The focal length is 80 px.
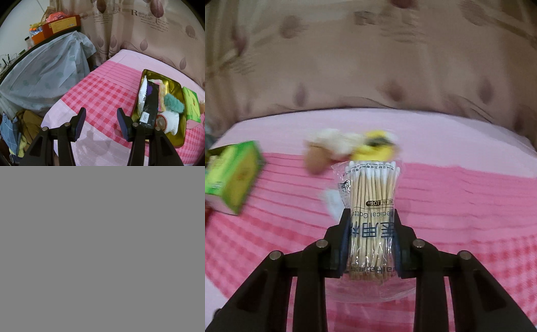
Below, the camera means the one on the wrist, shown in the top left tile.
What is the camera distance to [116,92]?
0.839 ft

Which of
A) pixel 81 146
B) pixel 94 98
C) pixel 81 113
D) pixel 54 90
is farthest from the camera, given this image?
pixel 54 90

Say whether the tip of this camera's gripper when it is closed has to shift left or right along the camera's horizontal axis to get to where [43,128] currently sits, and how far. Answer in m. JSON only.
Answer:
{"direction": "left", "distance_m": 0.063}

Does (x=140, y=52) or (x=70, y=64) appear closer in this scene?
(x=140, y=52)

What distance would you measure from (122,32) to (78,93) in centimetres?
48.6

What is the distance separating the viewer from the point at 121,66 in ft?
1.161

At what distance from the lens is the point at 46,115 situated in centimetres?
21.5

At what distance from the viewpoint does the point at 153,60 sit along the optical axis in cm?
38.9

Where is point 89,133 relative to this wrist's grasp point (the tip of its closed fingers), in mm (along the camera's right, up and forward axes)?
(-30, -82, 43)

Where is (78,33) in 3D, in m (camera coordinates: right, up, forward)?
(-0.209, 0.517, 0.597)

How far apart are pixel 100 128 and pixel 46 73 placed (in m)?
0.602

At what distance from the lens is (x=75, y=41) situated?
57.8cm

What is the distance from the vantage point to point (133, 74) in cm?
30.9

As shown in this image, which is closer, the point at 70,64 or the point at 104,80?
the point at 104,80

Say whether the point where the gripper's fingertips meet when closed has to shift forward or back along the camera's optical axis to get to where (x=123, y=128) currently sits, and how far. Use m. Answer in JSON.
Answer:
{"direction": "back", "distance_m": 0.049}

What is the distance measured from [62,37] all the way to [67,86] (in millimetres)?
444

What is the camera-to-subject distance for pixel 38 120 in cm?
46.0

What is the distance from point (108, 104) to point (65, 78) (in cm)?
54.5

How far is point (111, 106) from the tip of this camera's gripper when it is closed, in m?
0.098

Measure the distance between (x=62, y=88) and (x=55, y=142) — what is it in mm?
555

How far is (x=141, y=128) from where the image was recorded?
2.59 inches

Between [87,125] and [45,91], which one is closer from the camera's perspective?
[87,125]

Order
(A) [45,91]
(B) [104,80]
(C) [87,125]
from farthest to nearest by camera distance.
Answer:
(A) [45,91], (B) [104,80], (C) [87,125]

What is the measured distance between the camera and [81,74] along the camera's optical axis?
765mm

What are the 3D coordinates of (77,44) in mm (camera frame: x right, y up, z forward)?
(-207, 375, 595)

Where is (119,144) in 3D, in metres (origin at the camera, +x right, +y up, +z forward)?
(0.045, -0.137, 0.147)

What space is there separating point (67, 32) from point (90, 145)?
0.760 m
